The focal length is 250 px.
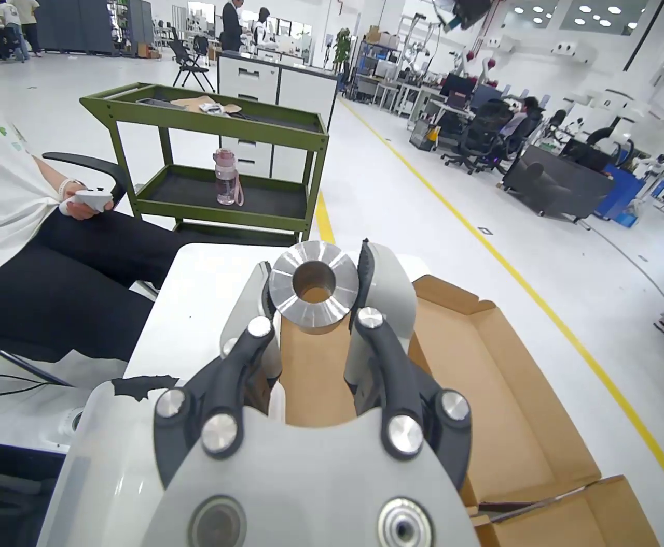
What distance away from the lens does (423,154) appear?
11.618ft

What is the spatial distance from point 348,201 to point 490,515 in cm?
197.9

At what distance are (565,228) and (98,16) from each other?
7657mm

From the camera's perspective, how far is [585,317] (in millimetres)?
1441

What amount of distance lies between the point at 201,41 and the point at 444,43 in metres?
4.583

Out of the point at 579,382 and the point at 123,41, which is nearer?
the point at 579,382

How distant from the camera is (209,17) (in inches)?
169.16

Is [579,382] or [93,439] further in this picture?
[579,382]

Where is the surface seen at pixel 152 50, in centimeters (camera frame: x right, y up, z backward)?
(-330.6, 403.8, -438.9)

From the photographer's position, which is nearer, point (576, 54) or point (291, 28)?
point (576, 54)

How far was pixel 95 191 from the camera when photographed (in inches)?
20.39

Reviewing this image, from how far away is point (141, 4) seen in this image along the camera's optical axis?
12.930ft

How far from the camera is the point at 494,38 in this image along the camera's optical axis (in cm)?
444.2

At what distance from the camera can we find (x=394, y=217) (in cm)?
197.8

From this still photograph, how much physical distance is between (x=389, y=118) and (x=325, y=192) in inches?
156.07

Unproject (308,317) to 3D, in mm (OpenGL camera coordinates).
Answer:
(-7, -23, -102)

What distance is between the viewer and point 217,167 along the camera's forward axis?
0.925 m

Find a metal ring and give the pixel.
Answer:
[310, 313]
